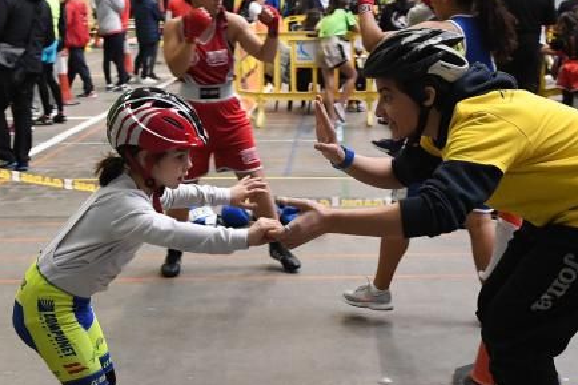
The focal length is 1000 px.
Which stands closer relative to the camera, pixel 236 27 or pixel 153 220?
pixel 153 220

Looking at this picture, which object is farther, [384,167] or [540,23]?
[540,23]

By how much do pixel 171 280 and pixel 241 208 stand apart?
300 centimetres

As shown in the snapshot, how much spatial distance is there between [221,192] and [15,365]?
213cm

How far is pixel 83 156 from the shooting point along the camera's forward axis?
11669mm

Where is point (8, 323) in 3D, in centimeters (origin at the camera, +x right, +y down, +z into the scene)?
(-157, 73, 573)

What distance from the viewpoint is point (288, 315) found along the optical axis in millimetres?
5778

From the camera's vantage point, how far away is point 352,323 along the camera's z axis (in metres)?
5.59

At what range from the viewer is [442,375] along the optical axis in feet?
15.6

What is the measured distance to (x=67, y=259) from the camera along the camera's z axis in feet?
10.8

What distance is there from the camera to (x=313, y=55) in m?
15.1

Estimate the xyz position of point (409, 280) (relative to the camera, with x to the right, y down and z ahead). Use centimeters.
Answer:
(78, 57, 644)

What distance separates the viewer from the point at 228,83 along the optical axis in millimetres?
6470

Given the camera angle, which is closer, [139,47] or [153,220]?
[153,220]

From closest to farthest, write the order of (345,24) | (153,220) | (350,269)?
(153,220)
(350,269)
(345,24)

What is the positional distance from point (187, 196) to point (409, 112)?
0.89 meters

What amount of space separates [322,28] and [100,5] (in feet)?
16.3

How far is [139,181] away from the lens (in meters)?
3.32

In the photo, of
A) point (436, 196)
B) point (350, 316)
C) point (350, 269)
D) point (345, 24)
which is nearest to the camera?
point (436, 196)

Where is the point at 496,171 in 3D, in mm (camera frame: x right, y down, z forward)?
(565, -58, 2701)

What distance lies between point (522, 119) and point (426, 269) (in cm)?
391

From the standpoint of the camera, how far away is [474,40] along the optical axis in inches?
197

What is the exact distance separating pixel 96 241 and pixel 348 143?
8.85 m
